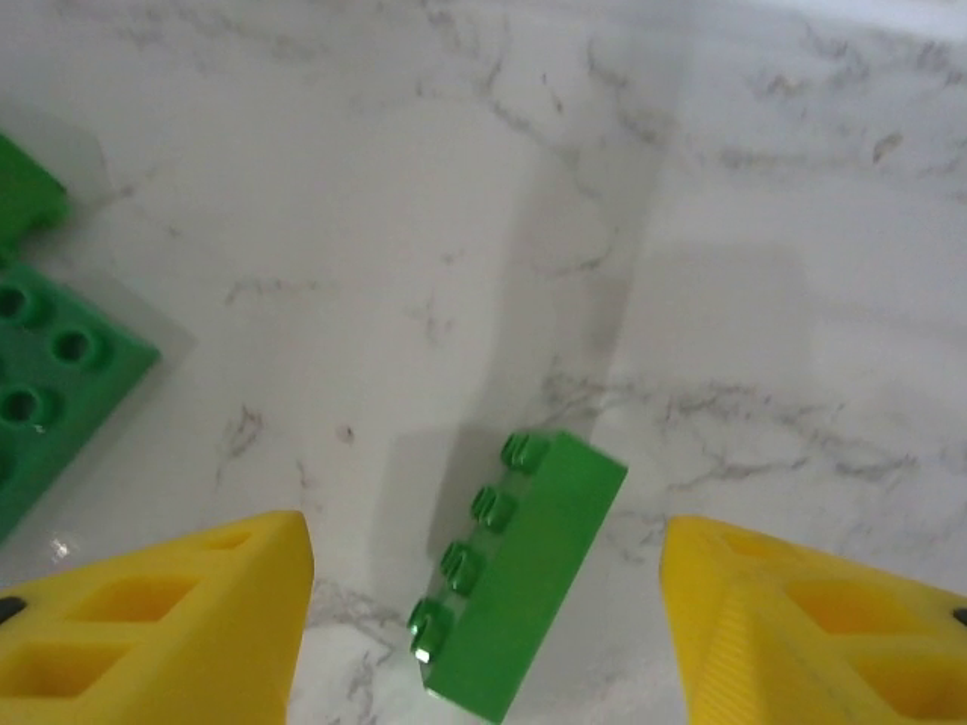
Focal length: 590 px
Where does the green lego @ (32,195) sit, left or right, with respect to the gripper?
From the hand's current position, the green lego @ (32,195) is to the left.
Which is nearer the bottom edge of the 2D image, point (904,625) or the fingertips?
Point (904,625) is closer to the bottom edge than the fingertips.
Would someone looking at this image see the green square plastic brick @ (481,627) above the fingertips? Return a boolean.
False.
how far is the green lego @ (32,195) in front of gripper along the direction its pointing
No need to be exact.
The remaining forward travel before the fingers are even with the green lego @ (32,195) is 3 in.
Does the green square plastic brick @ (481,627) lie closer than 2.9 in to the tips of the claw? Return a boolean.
true
